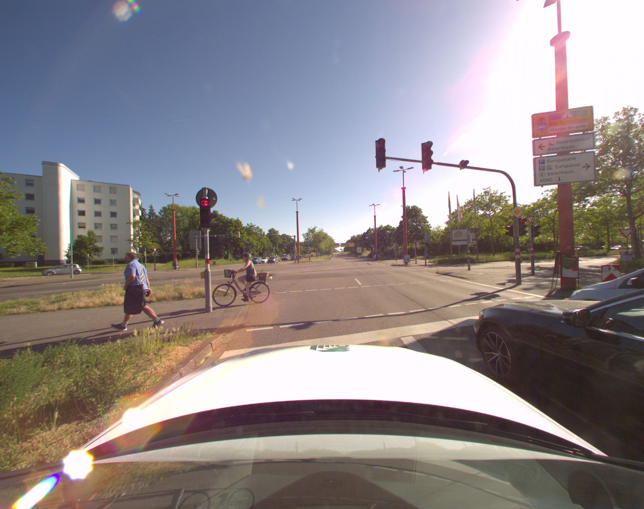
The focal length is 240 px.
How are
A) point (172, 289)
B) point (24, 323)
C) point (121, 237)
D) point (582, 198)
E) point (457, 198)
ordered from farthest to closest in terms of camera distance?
point (121, 237), point (457, 198), point (582, 198), point (172, 289), point (24, 323)

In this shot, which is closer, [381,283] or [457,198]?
[381,283]

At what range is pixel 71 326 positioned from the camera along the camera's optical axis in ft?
18.9

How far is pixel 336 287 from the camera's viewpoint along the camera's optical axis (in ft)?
38.1

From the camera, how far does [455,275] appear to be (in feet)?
51.3

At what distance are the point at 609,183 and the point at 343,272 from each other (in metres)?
25.2

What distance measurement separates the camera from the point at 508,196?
114ft

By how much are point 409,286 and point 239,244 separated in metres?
68.0

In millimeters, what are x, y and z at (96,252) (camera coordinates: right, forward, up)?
(-42493, 44463, 134)

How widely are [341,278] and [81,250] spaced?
173 ft

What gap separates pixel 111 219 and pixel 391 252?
241 ft

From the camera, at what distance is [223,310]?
7.03 meters

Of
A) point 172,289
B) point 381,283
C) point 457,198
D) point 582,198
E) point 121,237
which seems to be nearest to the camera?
point 172,289

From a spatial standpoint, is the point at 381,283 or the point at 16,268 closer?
the point at 381,283

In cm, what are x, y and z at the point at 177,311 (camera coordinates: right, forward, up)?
(-432, 698, -167)

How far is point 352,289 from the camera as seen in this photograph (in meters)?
10.6

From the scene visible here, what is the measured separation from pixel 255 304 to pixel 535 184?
37.9ft

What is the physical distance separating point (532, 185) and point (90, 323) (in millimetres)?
15485

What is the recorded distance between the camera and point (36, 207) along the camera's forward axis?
49.3m

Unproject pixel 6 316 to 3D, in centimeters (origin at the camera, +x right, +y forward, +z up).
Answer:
(-979, 736, -190)

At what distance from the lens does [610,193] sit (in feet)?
87.4

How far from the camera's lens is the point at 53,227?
156 feet

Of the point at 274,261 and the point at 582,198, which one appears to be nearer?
the point at 582,198
